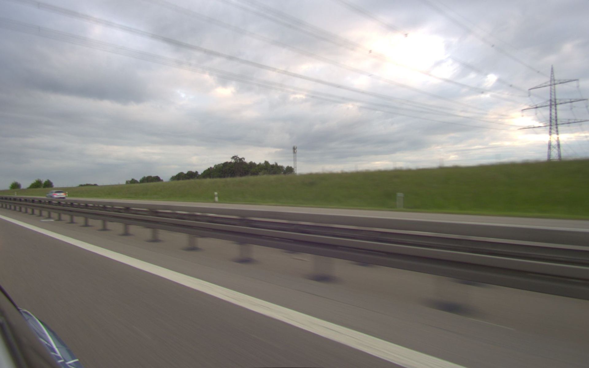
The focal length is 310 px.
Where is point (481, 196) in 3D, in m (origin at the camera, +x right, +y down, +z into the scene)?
(12.94, 0.87, 20.65)

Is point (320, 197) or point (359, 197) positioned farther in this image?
point (320, 197)

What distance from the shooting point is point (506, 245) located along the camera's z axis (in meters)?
5.22

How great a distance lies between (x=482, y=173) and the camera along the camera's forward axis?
25.5 meters

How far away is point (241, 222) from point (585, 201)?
19.7 meters

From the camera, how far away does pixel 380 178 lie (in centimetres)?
3005

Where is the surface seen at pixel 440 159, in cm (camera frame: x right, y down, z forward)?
(1593, -238, 3247)

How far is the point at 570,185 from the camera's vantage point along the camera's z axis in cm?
1953

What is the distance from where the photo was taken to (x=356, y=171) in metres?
38.6

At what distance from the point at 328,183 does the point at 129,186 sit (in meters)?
49.7

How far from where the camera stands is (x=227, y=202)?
33799mm

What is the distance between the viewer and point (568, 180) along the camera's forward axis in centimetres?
2009

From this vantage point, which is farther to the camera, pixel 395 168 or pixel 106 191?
pixel 106 191

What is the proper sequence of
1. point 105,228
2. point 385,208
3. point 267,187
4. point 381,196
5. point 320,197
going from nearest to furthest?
point 105,228
point 385,208
point 381,196
point 320,197
point 267,187

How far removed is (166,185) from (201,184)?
36.1ft

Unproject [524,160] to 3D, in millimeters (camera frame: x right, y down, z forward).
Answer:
(20443, -1899, 26633)

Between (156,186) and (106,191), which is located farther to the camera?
(106,191)

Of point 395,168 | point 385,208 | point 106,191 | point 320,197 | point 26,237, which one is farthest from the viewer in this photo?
point 106,191

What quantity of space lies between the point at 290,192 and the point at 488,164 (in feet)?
63.1

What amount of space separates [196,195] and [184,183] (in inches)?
573

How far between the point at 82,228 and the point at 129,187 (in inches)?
2257

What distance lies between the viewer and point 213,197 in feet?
124

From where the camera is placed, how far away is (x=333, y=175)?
1414 inches
